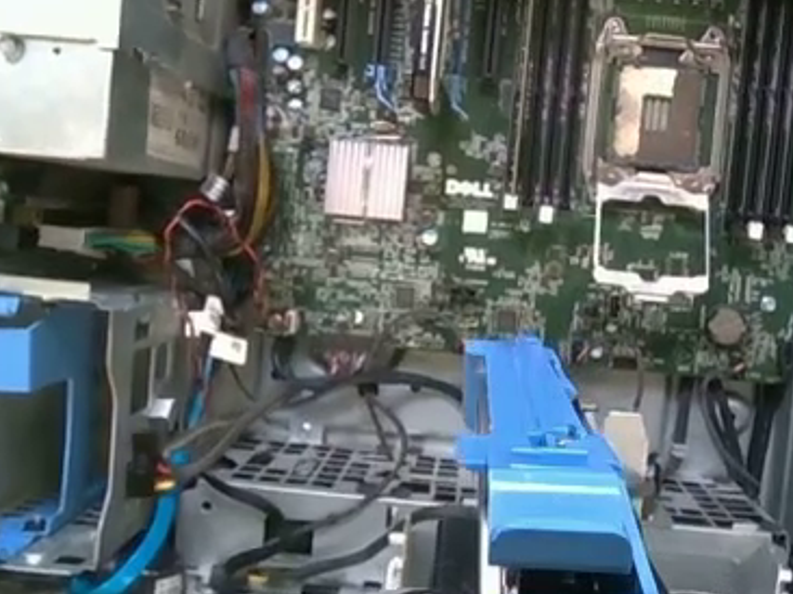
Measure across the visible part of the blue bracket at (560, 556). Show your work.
Actual size: about 2.0 cm
Edges: (493, 565), (642, 547)
Size in the image = sqrt((642 - 493)^2 + (565 - 547)^2) = 150 px
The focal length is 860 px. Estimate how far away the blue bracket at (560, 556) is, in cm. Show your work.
Distance from the camera = focal length * actual size / size in the image = 860 * 2.0 / 150 = 11.5 cm
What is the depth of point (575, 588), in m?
0.114
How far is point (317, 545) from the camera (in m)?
0.416
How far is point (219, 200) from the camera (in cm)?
48.5
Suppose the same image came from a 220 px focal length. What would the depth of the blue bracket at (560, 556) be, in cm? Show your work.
Distance from the camera = focal length * actual size / size in the image = 220 * 2.0 / 150 = 2.9 cm
